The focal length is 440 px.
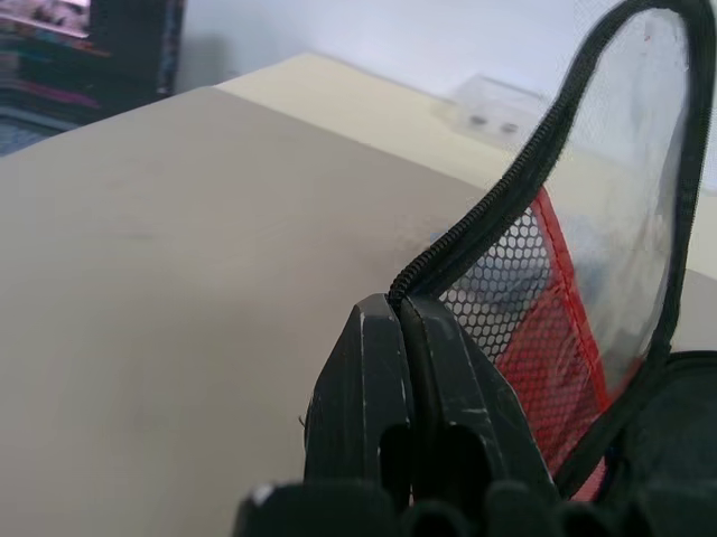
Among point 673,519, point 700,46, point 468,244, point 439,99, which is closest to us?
point 673,519

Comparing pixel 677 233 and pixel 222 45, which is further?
pixel 222 45

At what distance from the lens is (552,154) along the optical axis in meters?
0.111

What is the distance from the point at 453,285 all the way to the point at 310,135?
0.385 m

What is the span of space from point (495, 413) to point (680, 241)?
188mm

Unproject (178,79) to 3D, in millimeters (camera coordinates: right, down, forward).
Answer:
(-313, -333, 768)

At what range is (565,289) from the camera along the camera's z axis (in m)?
0.142

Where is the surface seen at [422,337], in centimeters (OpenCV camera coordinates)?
(1.1, 1.1, 7.3)

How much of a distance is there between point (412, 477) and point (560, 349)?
0.326 ft

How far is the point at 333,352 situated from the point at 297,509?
3.4 cm

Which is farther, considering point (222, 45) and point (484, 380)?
point (222, 45)

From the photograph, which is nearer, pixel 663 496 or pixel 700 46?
pixel 663 496

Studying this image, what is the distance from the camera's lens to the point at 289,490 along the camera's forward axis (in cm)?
5.1

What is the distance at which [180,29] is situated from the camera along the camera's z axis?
2.330 ft

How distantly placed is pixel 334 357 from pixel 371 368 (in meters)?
0.014

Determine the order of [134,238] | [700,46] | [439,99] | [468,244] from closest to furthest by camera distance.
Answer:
[468,244] → [700,46] → [134,238] → [439,99]

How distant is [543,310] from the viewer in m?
0.136

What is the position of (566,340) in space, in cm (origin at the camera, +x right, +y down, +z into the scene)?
(7.0, 2.4, 14.7)

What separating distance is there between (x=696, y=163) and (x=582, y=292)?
0.087 metres

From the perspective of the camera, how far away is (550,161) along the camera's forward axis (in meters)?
0.111

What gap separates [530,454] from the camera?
60mm

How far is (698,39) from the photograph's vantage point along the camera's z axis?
0.499 ft

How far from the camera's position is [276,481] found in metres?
0.165
